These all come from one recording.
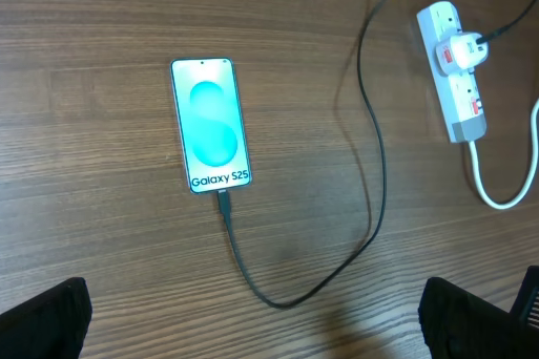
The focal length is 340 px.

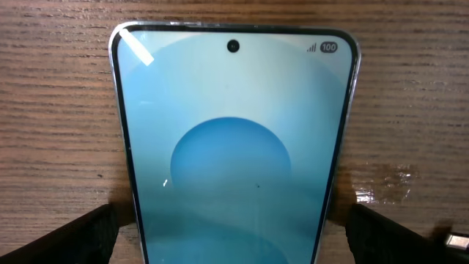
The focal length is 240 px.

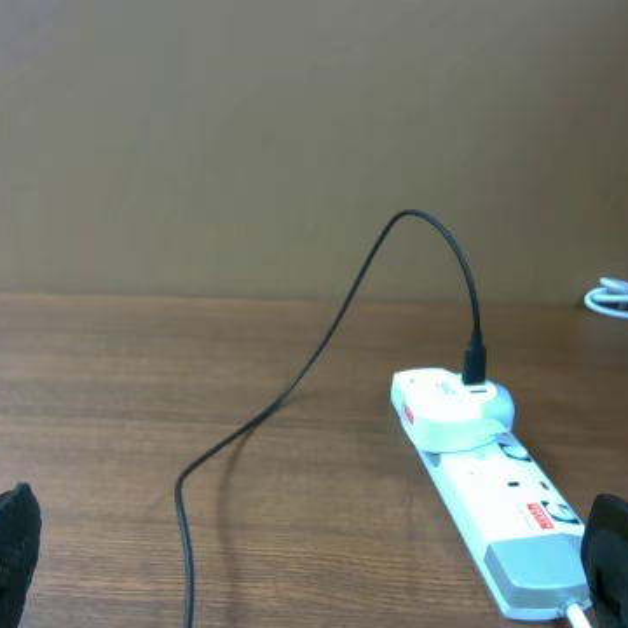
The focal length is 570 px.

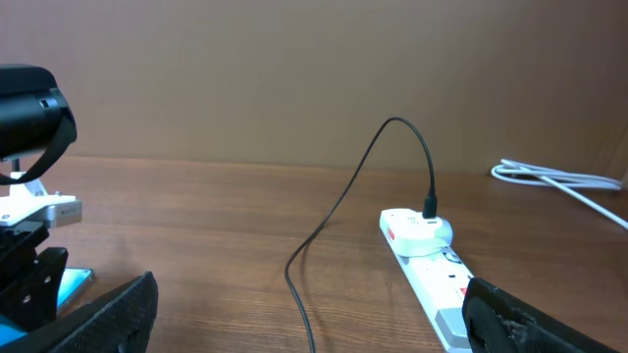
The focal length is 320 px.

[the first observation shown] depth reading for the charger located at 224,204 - 14.9 inches
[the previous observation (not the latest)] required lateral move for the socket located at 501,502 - right
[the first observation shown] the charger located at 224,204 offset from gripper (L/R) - left by 1.5 inches
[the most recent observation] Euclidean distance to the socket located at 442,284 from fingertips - 10.7 inches
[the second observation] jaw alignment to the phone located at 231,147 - left by 0.0 inches / up by 1.3 inches
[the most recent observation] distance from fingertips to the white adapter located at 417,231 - 11.2 inches
